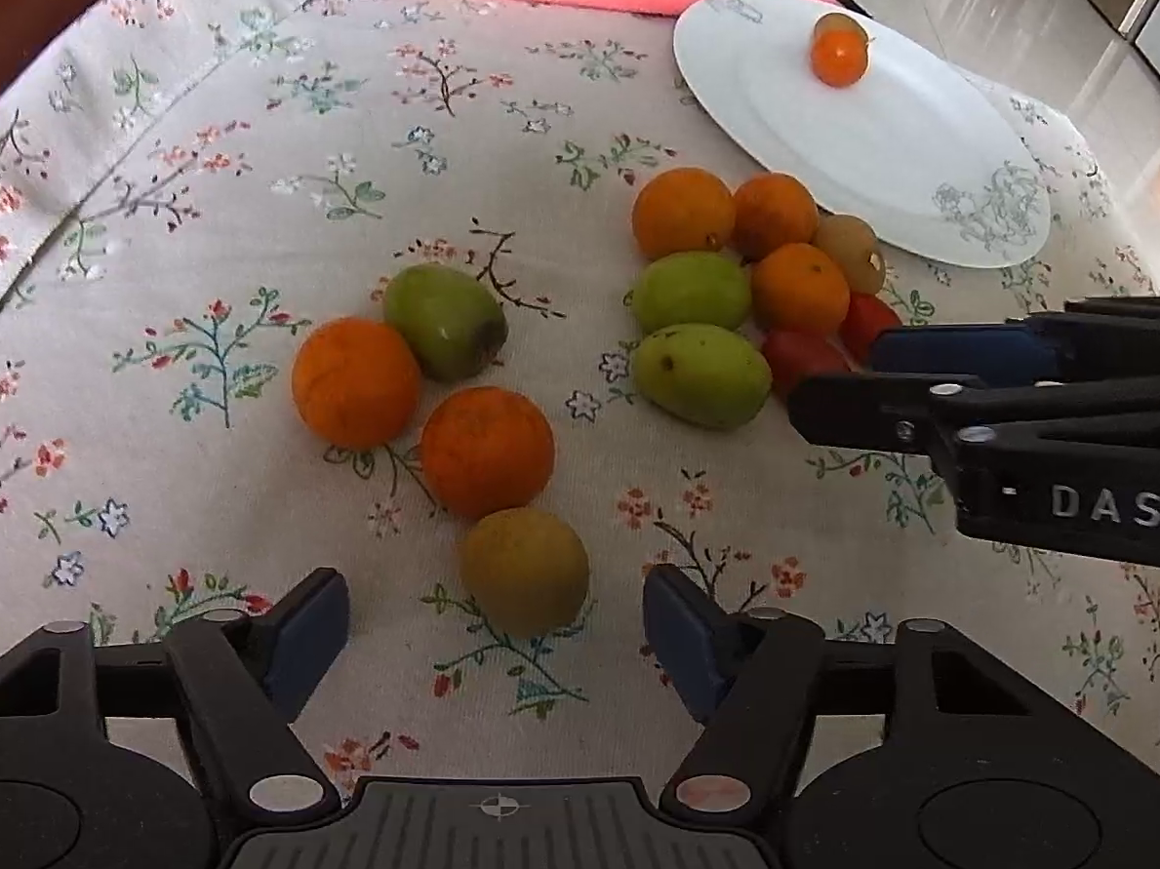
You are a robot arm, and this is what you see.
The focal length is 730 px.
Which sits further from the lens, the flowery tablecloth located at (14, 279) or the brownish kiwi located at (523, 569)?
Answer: flowery tablecloth
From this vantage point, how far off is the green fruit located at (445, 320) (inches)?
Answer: 7.3
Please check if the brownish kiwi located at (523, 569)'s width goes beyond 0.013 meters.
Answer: Yes.
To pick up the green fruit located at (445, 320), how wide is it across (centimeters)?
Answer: 2.6
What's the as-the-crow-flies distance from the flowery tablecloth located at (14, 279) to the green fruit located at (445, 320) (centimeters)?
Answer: 15.3
